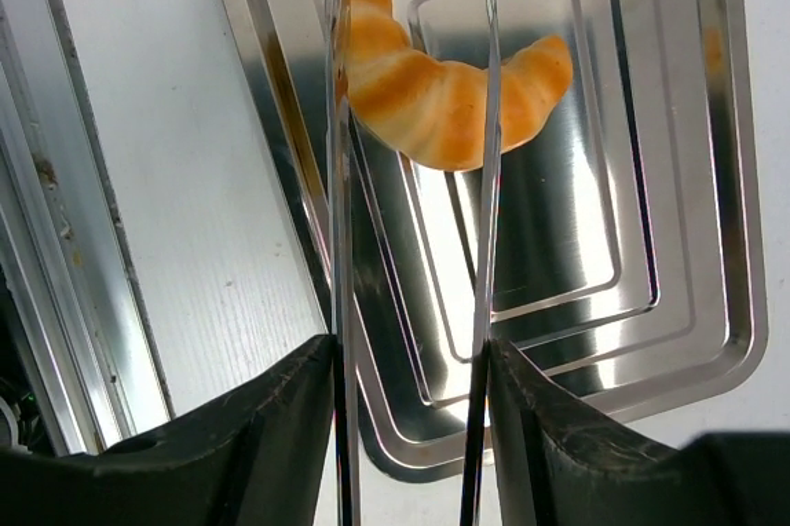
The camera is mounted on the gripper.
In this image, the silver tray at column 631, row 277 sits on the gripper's right.
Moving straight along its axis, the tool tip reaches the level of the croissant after 13.7 centimetres.
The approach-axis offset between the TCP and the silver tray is 12.9 centimetres.
